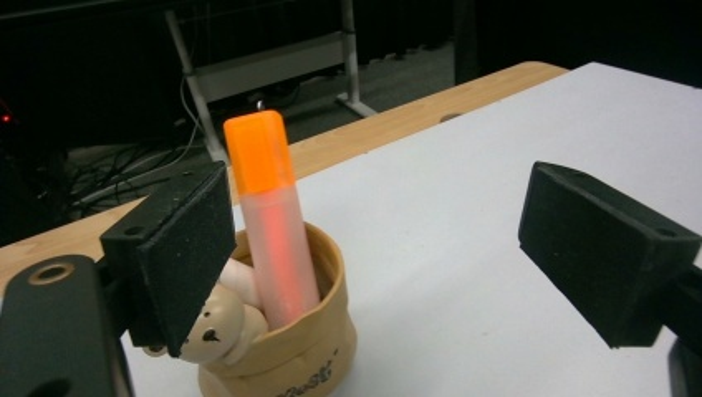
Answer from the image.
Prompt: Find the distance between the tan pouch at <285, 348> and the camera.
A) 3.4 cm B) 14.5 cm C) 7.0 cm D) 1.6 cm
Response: B)

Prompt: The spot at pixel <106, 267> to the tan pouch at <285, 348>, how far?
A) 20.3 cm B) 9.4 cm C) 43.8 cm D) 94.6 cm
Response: B)

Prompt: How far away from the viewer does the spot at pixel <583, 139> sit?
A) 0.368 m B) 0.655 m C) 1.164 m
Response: A)

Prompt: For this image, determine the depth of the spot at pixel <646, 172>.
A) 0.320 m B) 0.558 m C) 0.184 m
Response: A)

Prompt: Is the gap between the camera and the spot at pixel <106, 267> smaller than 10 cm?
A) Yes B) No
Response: A)

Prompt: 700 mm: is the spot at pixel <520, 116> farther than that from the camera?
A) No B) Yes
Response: A)

